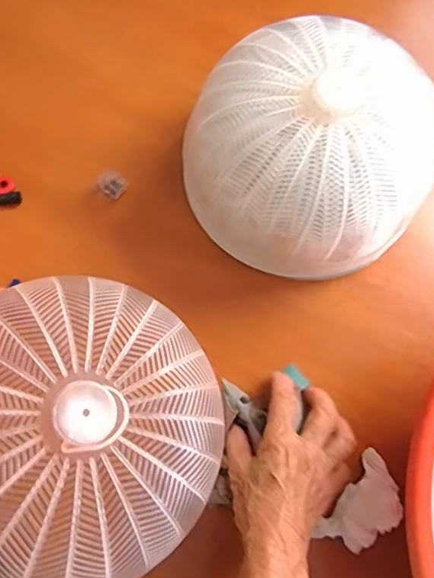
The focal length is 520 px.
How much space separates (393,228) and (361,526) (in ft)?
0.840

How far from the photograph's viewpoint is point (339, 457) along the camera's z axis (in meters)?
0.428

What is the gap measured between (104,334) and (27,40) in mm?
411

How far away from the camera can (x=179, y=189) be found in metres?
0.558

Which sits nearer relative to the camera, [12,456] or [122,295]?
[12,456]

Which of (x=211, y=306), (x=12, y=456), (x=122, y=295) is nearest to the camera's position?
(x=12, y=456)

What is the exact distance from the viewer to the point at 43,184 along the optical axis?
545 mm

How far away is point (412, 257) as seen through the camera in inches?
22.50

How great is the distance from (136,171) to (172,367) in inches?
10.24

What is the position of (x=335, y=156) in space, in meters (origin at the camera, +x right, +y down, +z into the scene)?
(0.099, -0.110, 0.432)

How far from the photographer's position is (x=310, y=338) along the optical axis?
52.4 cm

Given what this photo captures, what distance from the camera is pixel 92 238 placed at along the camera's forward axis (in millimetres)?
547

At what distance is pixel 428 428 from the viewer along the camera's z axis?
0.398 m

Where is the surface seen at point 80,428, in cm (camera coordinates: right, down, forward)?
(-8.8, 9.0, 34.2)

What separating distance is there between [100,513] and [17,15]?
551 millimetres

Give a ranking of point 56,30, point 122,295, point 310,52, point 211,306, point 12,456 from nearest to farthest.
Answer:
1. point 12,456
2. point 122,295
3. point 310,52
4. point 211,306
5. point 56,30

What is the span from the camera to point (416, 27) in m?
0.705

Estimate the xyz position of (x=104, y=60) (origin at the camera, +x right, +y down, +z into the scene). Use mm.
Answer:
(-136, -275, 603)

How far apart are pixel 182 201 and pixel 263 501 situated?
305 mm

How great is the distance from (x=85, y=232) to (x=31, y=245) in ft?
0.189

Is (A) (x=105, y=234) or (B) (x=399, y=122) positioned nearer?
(B) (x=399, y=122)

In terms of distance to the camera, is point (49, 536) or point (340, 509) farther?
point (340, 509)

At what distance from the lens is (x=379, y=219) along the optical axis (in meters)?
0.467
